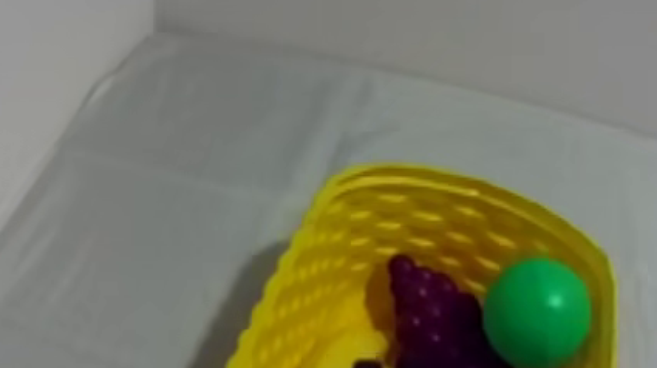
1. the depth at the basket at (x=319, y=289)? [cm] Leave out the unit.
38.2
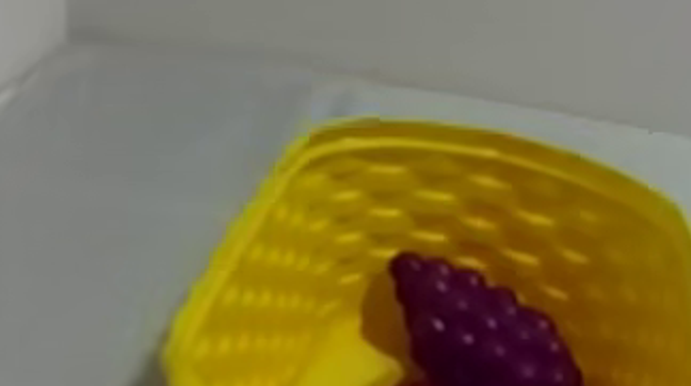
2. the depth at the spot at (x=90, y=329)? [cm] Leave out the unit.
42.4
